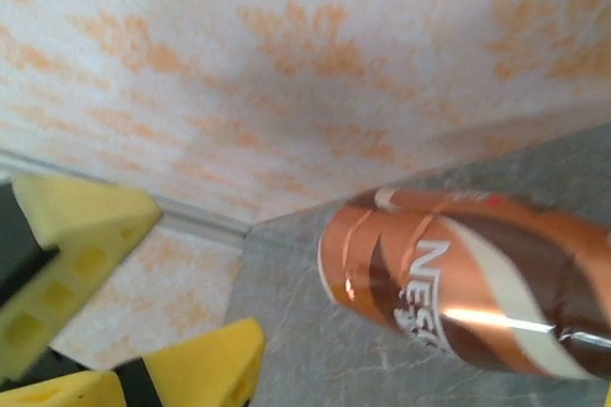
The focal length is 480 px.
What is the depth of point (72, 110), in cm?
34.4
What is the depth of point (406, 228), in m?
0.158
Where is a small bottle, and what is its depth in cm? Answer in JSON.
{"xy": [499, 283], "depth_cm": 12.8}
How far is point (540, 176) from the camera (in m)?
0.195
